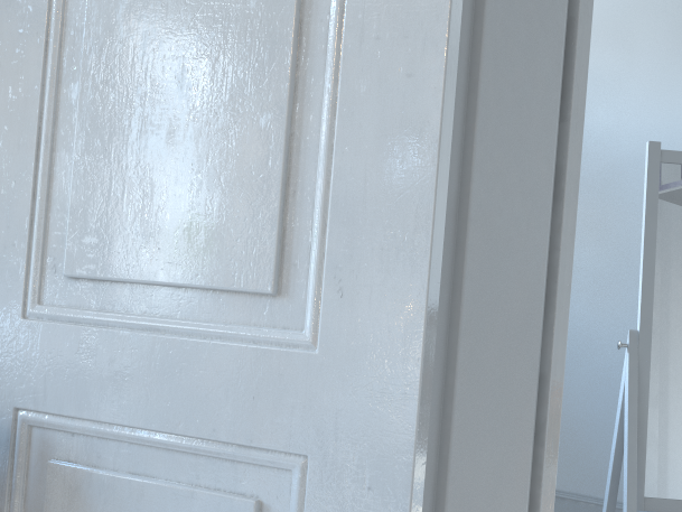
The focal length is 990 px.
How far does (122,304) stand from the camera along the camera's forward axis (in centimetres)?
120

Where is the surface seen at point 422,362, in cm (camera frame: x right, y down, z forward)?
(8, 11, 101)

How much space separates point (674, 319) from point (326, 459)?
225cm

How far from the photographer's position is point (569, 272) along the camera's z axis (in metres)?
1.31

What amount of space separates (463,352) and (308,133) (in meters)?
0.29

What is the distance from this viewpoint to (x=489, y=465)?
1.15 m

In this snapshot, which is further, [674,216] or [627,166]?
[627,166]

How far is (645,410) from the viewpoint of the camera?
9.82ft

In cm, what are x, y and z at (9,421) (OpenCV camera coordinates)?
(-42, 21, 125)

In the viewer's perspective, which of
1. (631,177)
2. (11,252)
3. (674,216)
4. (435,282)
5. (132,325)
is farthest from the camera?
(631,177)

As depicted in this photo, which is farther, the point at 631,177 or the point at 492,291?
the point at 631,177

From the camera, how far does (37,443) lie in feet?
4.07

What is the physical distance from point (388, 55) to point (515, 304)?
0.34m

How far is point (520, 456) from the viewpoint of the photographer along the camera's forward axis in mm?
1214

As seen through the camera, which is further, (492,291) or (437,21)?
(492,291)

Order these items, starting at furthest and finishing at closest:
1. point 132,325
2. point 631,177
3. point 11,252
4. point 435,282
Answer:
point 631,177, point 11,252, point 132,325, point 435,282

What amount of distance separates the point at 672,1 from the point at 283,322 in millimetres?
3450

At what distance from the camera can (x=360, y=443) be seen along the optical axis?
1033 mm

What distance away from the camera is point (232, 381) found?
1.11 meters

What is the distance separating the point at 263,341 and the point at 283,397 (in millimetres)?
66

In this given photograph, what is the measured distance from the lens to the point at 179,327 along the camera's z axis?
1147 millimetres

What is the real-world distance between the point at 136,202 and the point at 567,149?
55 cm

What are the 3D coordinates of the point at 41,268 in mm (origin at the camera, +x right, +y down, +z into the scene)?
(-375, 16, 1254)
